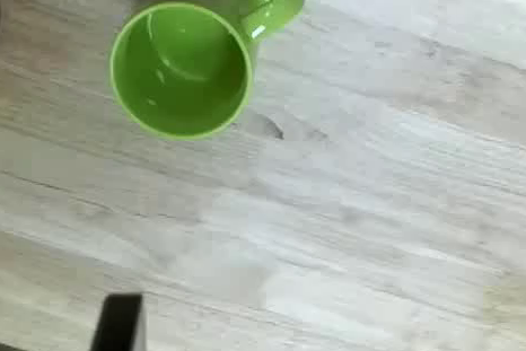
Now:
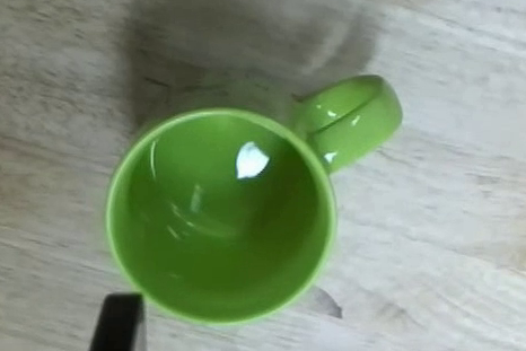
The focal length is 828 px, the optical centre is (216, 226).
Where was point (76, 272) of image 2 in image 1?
[99, 102]
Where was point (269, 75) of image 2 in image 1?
out of view
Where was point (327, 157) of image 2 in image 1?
[253, 32]
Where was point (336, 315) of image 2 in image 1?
[279, 137]
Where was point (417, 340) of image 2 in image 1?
[335, 156]
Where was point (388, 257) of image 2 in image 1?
[315, 98]
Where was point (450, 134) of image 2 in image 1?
[356, 12]
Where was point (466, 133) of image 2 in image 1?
[367, 11]
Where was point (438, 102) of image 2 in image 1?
out of view
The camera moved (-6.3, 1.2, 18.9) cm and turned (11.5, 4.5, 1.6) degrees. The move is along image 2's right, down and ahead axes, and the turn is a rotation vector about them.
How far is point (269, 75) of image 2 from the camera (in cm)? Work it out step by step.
Match in image 1: out of view, so can't triangulate
Estimated depth: about 38.1 cm
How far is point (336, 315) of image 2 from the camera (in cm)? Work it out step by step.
Match in image 1: (279, 137)
Lens distortion: small
Corrected for the turn = (279, 137) rotated by (-11.5, -4.5, -1.6) degrees = (213, 303)
Shift in x = 213 - 336 = -123 px
Pixels from centre = 213 - 216 = -3 px
Depth = (focal length * move right - pixels from centre * move ahead) / shift = (828 * (-6.3) - (-3) * 18.9) / (-123) = (-5216.4 - (-56.7)) / (-123) = -5159.7 / (-123) = 41.9 cm
